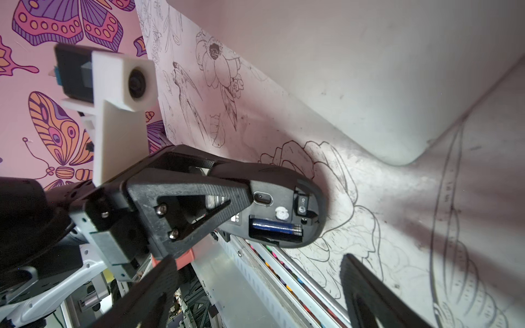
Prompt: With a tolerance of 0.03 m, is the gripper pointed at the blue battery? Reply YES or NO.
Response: YES.

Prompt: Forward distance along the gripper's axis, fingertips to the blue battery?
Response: Approx. 0.044 m.

